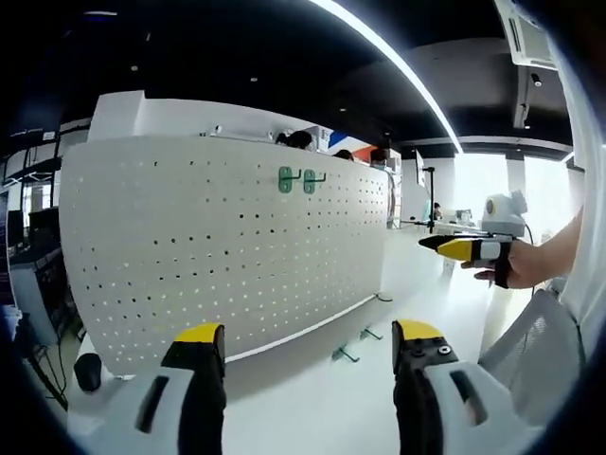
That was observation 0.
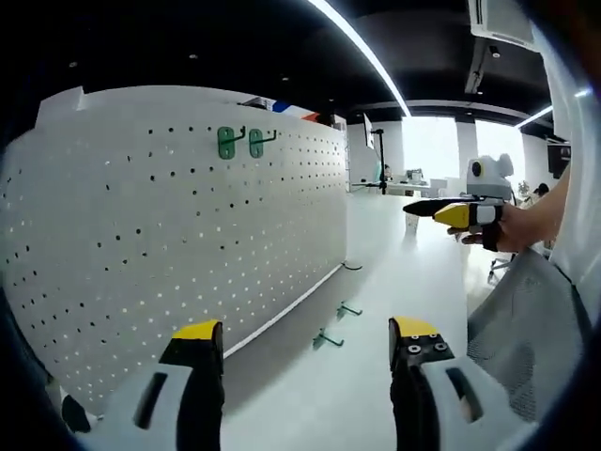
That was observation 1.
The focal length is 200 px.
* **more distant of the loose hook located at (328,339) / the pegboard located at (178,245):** the loose hook
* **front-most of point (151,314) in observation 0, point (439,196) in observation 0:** point (151,314) in observation 0
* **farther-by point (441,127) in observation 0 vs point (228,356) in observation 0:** 3.03 m
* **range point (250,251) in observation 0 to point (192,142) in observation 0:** 0.18 m
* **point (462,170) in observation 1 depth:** 3.84 m
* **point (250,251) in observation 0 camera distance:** 0.30 m
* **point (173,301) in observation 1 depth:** 0.19 m
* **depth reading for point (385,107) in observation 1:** 4.16 m
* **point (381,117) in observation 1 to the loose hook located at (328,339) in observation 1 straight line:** 5.95 m
